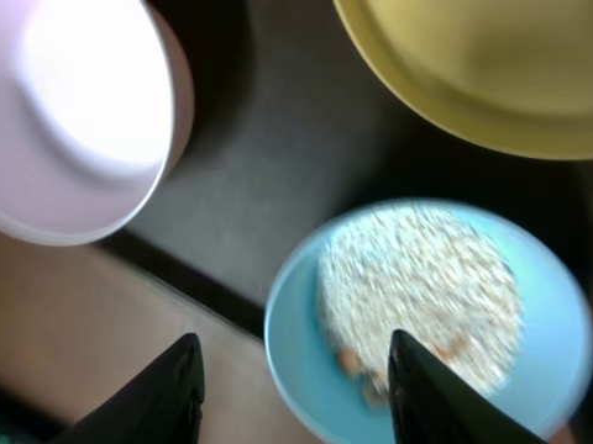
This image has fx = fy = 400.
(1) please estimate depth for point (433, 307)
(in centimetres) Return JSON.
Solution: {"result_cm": 19.4}
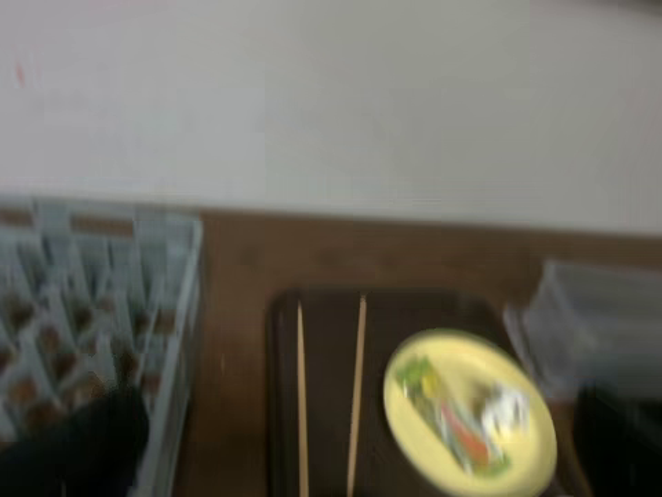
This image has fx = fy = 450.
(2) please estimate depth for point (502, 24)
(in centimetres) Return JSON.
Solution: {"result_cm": 54.5}
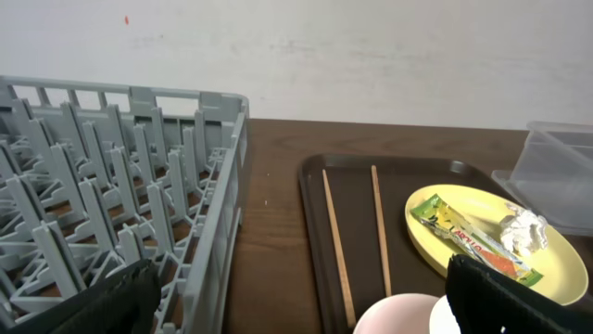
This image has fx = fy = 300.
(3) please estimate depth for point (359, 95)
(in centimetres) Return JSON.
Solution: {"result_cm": 60.5}
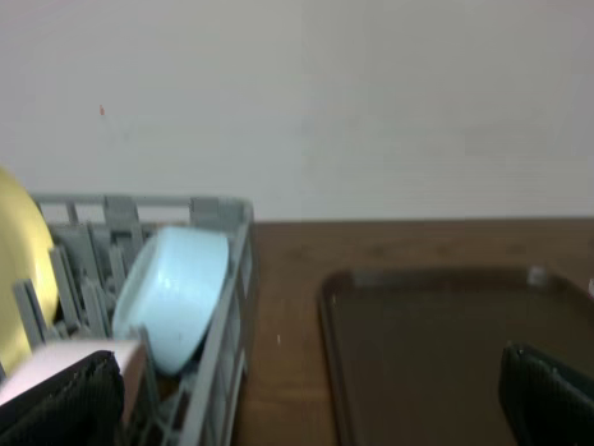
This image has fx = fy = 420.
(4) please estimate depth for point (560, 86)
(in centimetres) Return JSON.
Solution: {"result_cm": 57.7}
